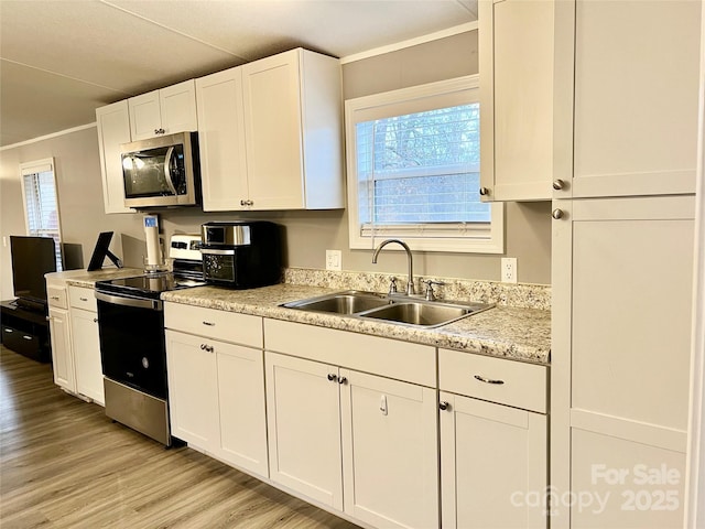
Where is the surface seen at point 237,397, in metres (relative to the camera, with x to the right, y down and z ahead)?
(-0.57, 0.66, 2.51)

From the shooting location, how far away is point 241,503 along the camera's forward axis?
2.41 m

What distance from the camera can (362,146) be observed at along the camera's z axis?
2.74 m

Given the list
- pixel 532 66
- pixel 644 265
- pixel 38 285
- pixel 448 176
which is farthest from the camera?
pixel 38 285

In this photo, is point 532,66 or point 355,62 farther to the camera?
point 355,62

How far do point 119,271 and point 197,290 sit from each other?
1.57m

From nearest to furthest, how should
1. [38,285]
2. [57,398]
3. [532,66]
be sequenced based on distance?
[532,66], [57,398], [38,285]

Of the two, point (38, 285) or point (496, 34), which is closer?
point (496, 34)

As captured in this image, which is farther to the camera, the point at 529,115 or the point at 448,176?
the point at 448,176

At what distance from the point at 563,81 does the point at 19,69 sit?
296 cm

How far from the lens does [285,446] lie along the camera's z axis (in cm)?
233

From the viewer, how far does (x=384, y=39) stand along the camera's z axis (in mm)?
2451

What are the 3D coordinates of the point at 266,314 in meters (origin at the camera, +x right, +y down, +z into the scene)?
(-0.40, 0.23, 2.31)

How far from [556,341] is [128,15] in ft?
7.07

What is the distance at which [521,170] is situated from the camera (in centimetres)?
182

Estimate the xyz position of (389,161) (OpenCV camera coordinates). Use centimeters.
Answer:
(19, -54, 267)

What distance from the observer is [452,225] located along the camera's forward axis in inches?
97.9

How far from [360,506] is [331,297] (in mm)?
989

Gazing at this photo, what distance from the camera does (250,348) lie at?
2.41m

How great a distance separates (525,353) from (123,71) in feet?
8.94

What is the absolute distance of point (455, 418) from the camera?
1730 mm

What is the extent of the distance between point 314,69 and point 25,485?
262cm

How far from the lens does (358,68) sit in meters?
2.69
